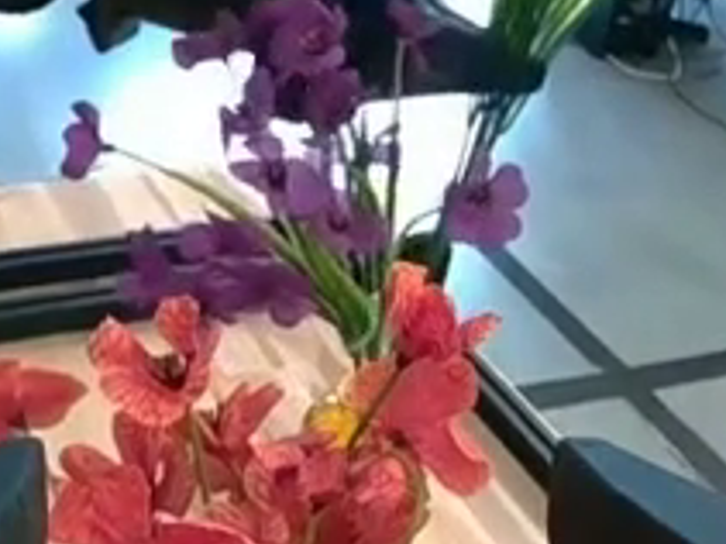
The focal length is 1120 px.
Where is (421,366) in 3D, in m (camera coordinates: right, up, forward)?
(0.011, -0.020, 0.236)

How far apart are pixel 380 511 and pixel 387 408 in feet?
0.100

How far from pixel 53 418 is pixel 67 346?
0.441 m

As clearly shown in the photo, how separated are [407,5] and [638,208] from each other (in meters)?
2.548

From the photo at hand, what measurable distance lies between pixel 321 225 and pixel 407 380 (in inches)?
7.13

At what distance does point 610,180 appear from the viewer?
120.03 inches

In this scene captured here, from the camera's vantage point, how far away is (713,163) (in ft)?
10.642

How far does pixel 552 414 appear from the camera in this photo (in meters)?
2.173

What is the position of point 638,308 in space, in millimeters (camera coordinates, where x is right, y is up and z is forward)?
(592, -81, 2548)

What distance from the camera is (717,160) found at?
326.7 centimetres

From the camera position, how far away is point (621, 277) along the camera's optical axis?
2650 millimetres

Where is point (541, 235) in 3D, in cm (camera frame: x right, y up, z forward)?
(41.3, 8.4, 273.7)

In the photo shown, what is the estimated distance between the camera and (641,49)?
12.220 ft

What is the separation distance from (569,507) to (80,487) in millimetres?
83

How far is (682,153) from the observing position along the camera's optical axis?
3276 mm

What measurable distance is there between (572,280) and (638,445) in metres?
0.556

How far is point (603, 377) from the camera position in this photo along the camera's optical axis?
2.312 meters

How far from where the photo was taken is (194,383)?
0.680 ft
